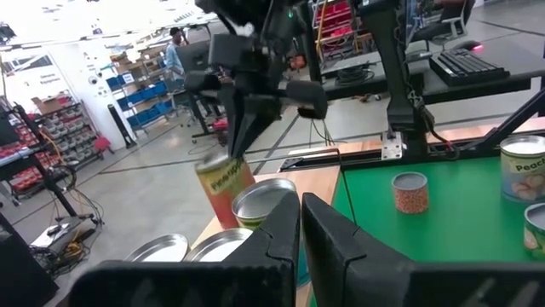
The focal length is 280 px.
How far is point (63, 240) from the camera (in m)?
2.642
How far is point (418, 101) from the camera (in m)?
0.625
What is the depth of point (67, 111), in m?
5.070
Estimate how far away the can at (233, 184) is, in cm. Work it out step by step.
Real size ≈ 6.5 cm
Endpoints: (207, 197), (252, 176)
Size in the image = √((252 - 207)² + (197 - 176)²) = 50 px
Depth = focal length · real size / size in the image = 280 · 6.5 / 50 = 36.4 cm
